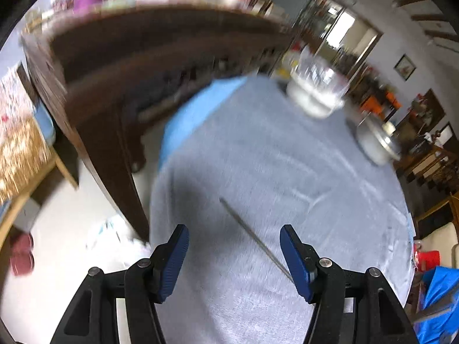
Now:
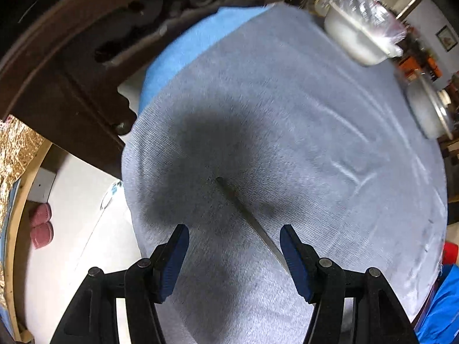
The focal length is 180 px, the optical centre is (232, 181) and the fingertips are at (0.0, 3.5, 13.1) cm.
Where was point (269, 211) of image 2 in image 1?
[254, 221]
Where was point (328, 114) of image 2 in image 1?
[287, 159]
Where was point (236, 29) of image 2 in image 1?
[224, 99]
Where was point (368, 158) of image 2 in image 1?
[317, 186]
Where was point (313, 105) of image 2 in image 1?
[277, 153]
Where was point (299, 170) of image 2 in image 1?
[269, 195]
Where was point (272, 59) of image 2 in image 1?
[249, 122]
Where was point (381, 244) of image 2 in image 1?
[340, 244]
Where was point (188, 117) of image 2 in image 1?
[200, 162]
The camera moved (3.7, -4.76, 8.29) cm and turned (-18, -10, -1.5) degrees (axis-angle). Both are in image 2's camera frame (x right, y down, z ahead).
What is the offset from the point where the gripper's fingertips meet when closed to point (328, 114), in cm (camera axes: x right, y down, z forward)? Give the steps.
In image 1: (287, 159)
Lens distortion: too large to triangulate
Depth by eye ≈ 18.0 cm
Right of the camera ≈ 11.3 cm
Down from the camera ≈ -7.9 cm
From the fingertips = (right, down, depth) - fingertips = (11.3, -7.9, 18.0) - (0.0, 3.5, 13.1) = (11.3, -11.4, 4.9) cm
Between the fingers? no
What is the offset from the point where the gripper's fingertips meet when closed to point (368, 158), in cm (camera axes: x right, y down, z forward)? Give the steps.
In image 1: (317, 186)
Lens distortion: too large to triangulate
Depth by eye ≈ 18.1 cm
Right of the camera ≈ 17.3 cm
Down from the camera ≈ -3.0 cm
From the fingertips = (right, down, depth) - fingertips = (17.3, -3.0, 18.1) - (0.0, 3.5, 13.1) = (17.3, -6.5, 5.0) cm
Between the fingers? no
